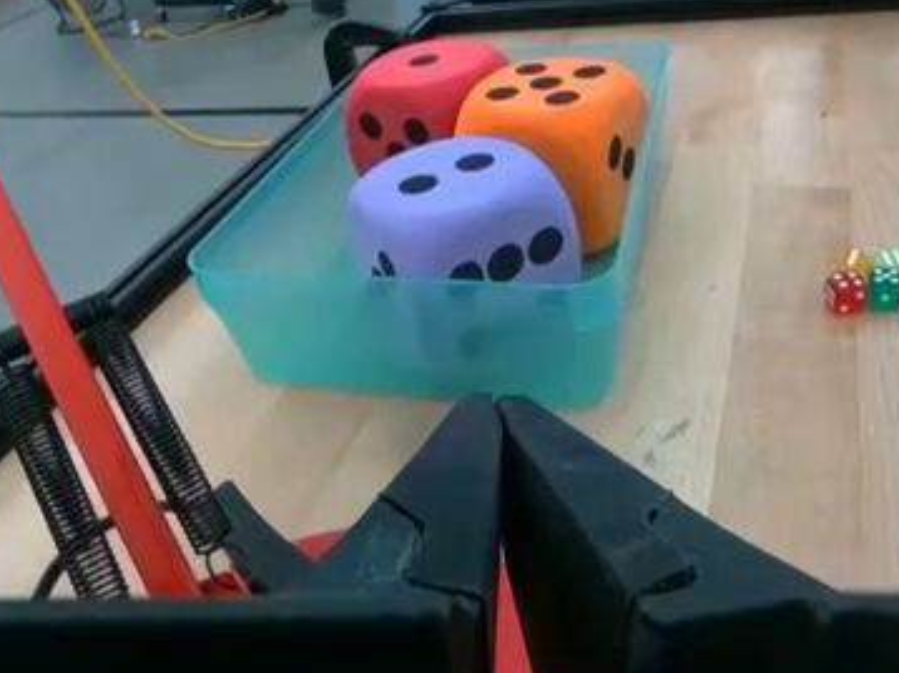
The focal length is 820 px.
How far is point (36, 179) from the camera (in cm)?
292.0
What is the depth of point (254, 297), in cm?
35.5
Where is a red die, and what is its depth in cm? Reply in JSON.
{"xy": [415, 84], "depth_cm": 44.6}
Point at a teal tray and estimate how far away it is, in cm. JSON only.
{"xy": [342, 330], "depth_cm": 35.2}
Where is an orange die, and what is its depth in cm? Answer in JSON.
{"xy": [553, 104], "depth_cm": 39.4}
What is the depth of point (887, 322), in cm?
35.1
